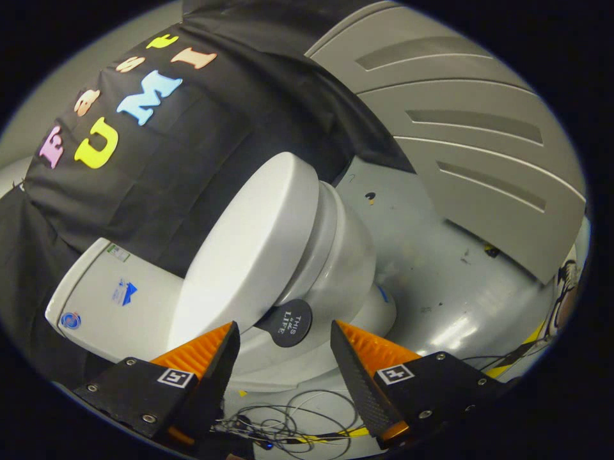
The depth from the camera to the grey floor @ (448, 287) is 14.6 in.
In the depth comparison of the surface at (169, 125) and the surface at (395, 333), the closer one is the surface at (395, 333).
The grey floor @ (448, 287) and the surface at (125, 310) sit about 26.3 in from each other.
